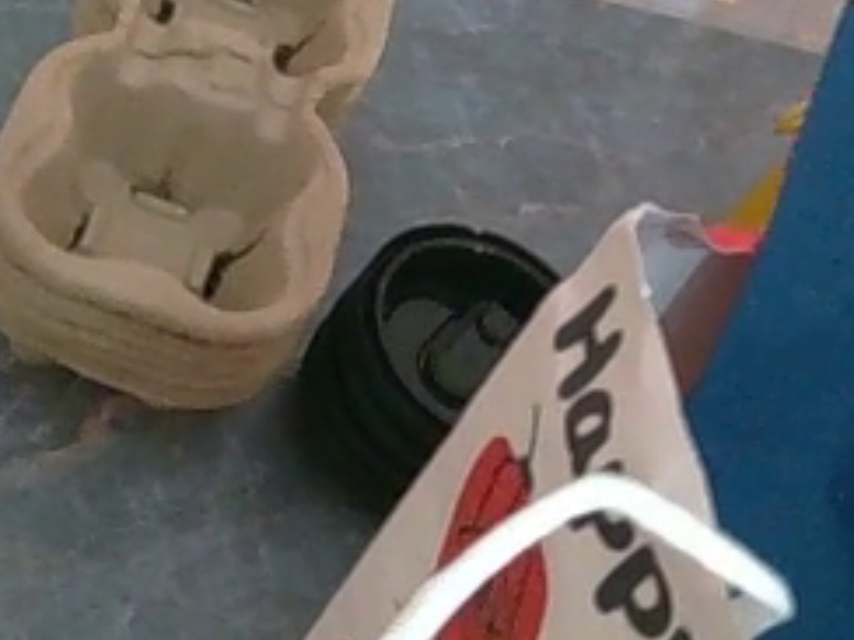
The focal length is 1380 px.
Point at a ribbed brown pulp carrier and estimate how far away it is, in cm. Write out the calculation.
Position in the image: (176, 183)
Edges: (32, 71), (349, 193)
Apparent size = sqrt((349 - 32)**2 + (193 - 71)**2) = 340 px
Real size ~ 10.5 cm
Depth = focal length * real size / apparent size = 1380 * 10.5 / 340 = 42.6 cm
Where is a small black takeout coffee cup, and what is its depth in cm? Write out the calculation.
Position in the image: (432, 358)
Edges: (318, 466), (489, 232)
Apparent size = sqrt((489 - 318)**2 + (466 - 232)**2) = 290 px
Real size ~ 9.8 cm
Depth = focal length * real size / apparent size = 1380 * 9.8 / 290 = 46.6 cm
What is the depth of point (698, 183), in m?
0.65
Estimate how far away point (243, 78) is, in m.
0.45
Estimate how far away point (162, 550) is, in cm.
42.8
